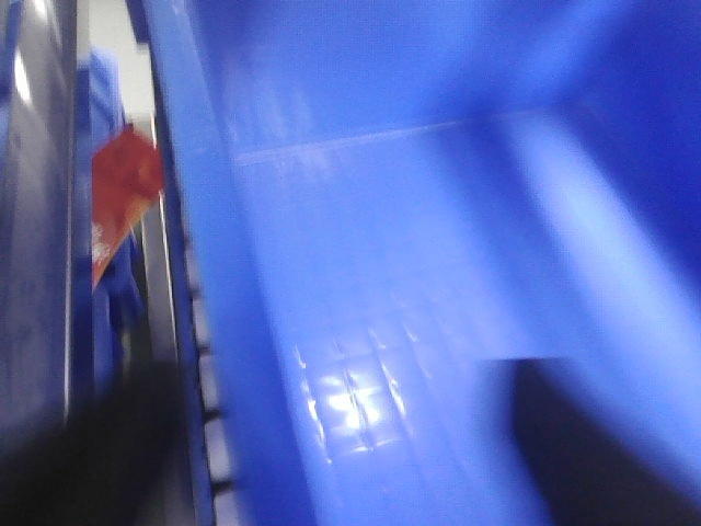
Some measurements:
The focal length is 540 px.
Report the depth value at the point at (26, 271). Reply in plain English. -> I'd say 284 millimetres.
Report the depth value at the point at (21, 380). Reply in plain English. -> I'd say 251 millimetres.
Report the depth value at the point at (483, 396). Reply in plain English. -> I'd say 304 millimetres.
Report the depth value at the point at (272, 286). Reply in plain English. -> I'd say 325 millimetres.
